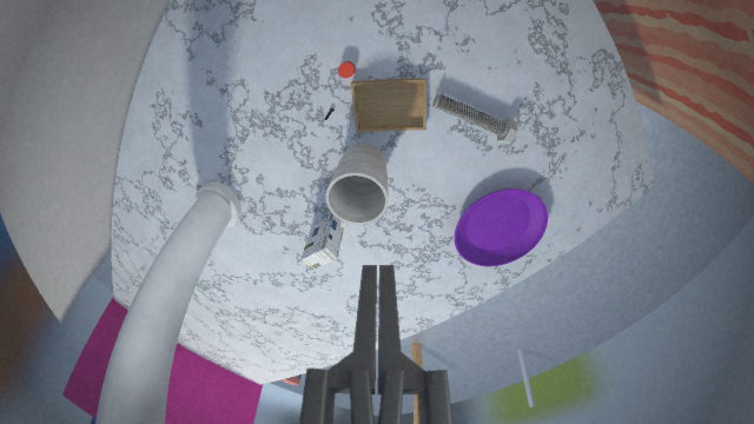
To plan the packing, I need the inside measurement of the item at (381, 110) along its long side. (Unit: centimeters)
8.4
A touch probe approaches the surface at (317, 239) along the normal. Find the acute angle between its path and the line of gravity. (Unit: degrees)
90
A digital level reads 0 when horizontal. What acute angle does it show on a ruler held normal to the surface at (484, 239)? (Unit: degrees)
90
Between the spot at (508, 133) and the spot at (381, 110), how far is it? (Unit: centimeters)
16.6
